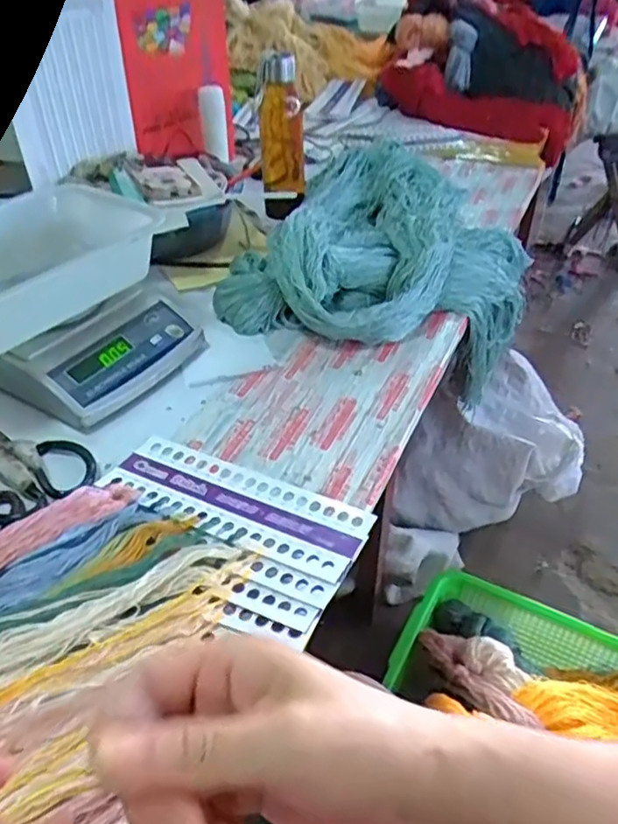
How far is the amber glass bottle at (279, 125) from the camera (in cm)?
97.4
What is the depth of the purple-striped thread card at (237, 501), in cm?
58.0
